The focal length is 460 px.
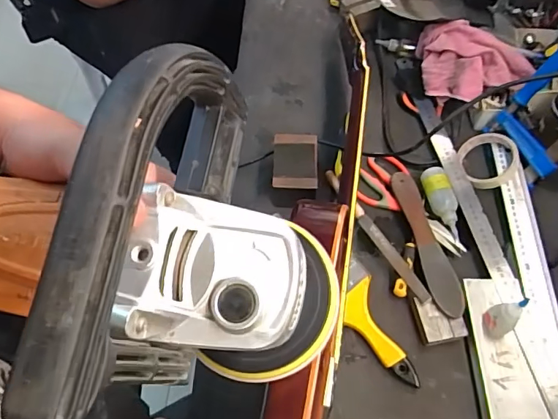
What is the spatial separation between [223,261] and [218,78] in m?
0.11

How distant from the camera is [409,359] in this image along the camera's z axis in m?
0.59

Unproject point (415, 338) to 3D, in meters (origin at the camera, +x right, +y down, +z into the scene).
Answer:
(0.177, 0.166, 0.598)

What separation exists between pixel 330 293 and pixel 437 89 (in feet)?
1.67

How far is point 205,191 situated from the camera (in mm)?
279

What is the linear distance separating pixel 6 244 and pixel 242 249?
4.89 inches

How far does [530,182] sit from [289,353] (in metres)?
0.53

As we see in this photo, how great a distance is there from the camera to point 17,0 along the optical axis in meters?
1.20

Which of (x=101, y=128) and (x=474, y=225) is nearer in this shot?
(x=101, y=128)

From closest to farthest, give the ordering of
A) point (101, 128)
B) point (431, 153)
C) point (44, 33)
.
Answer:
point (101, 128), point (431, 153), point (44, 33)

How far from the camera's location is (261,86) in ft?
2.73

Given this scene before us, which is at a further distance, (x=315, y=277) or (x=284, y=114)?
(x=284, y=114)

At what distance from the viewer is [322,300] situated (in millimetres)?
349

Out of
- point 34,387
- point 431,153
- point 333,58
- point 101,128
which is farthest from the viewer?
point 333,58

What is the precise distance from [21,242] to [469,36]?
73.6 cm

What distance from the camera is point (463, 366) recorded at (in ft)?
1.88

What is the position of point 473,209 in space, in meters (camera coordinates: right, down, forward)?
(0.282, -0.001, 0.670)

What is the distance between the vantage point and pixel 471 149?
735 mm

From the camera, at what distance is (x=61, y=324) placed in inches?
6.66

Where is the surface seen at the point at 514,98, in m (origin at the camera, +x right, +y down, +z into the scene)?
(0.350, -0.165, 0.688)

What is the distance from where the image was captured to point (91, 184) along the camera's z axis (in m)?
0.18

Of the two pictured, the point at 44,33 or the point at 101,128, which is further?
the point at 44,33

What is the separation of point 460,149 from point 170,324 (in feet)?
2.01
